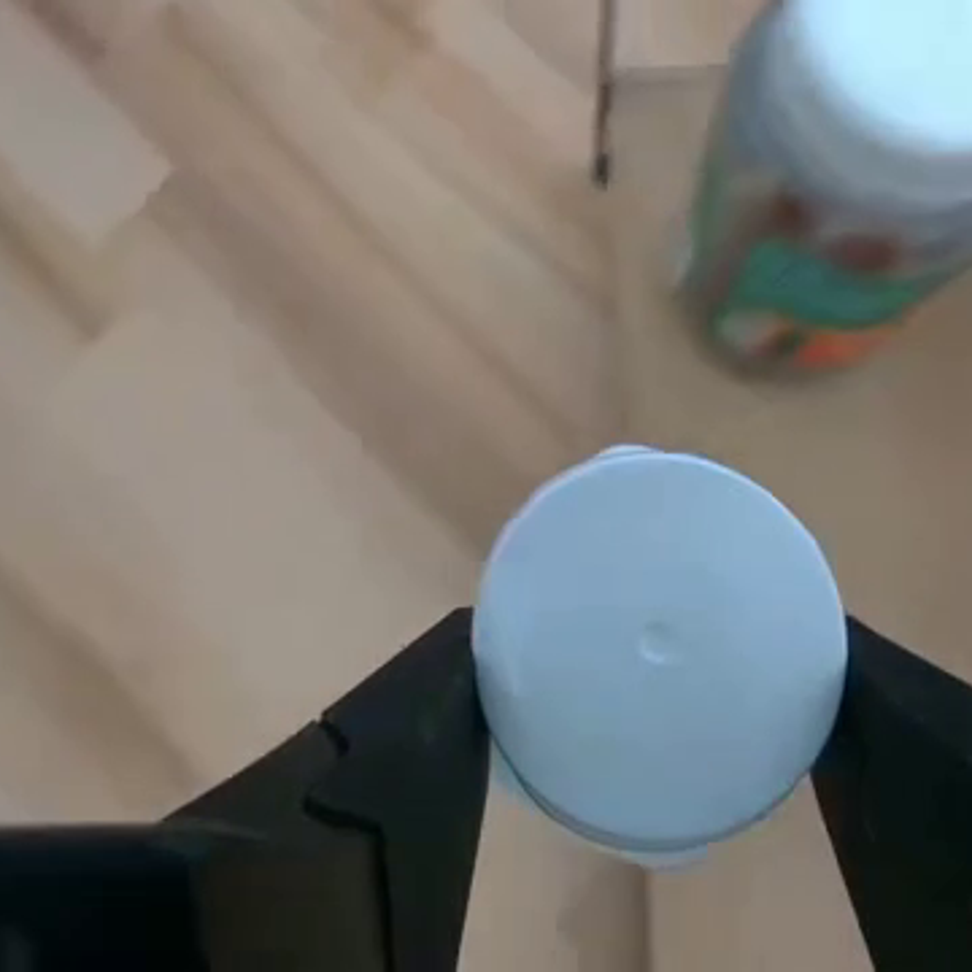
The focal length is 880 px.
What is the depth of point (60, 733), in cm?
27.7
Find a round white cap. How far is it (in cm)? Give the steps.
Location: (660, 638)
Opposite edges: (518, 513), (793, 787)
Span in the image = √((793 − 518)² + (787 − 513)²) = 388 px
True span ≈ 4.0 cm
Depth = focal length × true span ÷ span in the image = 880 × 4.0 ÷ 388 = 9.1 cm
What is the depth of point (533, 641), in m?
0.09
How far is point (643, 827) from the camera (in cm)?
8.7
